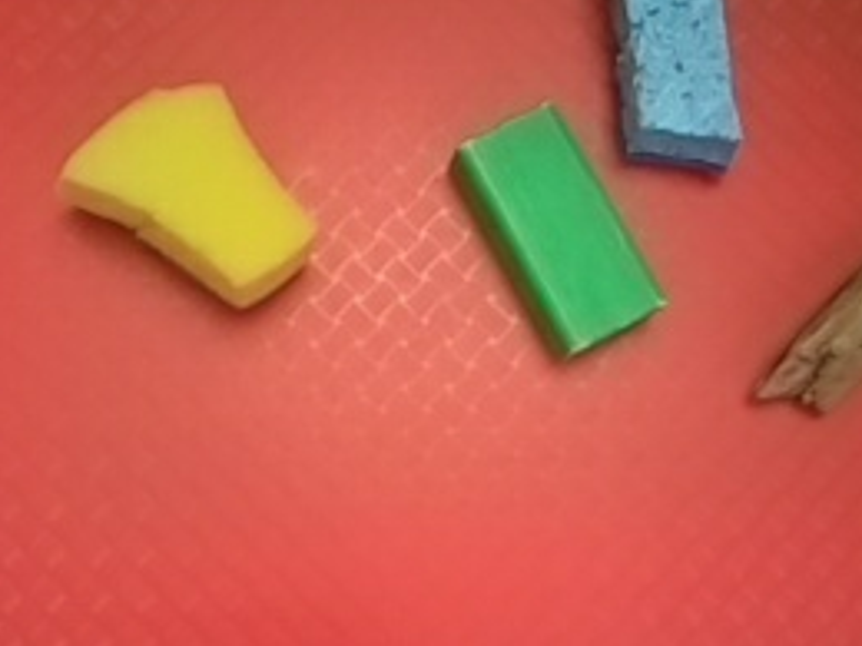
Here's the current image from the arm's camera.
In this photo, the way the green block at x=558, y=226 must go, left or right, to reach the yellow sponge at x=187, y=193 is left.
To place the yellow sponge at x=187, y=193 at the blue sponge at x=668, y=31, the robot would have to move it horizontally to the right in the image.
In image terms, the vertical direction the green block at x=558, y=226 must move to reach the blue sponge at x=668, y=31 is up.
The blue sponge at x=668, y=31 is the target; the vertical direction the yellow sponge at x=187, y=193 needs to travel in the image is up.
